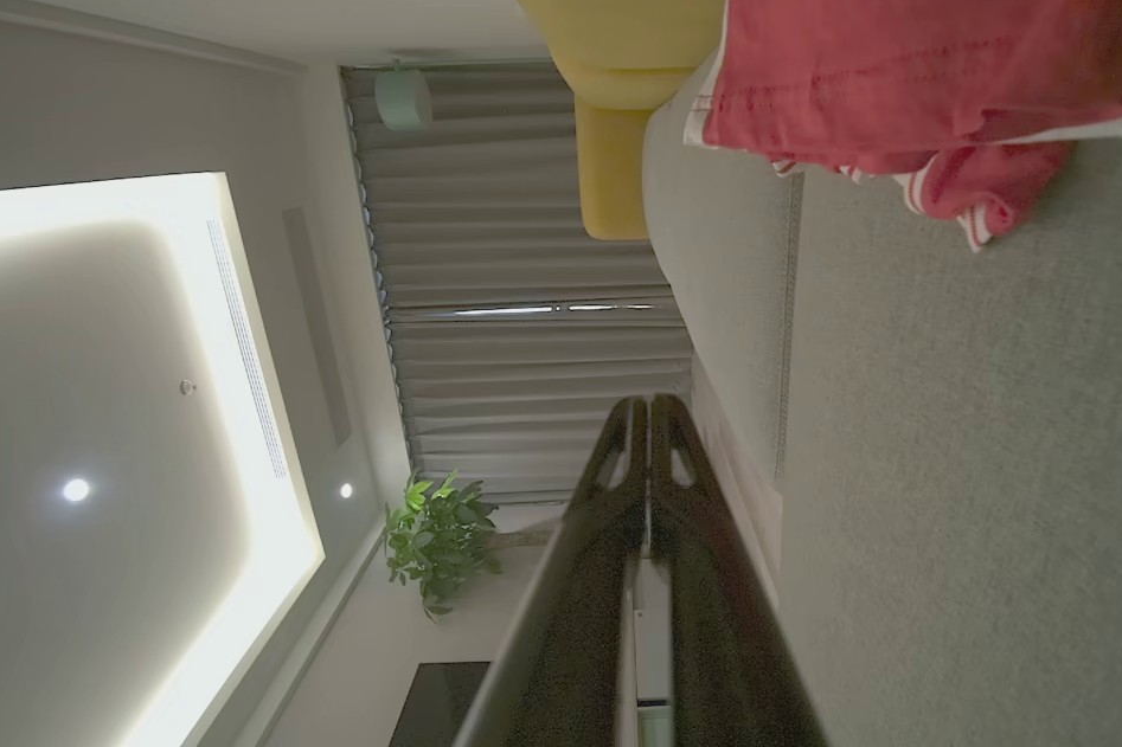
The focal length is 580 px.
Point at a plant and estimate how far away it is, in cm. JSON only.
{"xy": [438, 529], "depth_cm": 337.2}
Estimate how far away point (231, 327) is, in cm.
284.5
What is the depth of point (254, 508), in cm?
310.5
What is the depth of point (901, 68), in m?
0.130
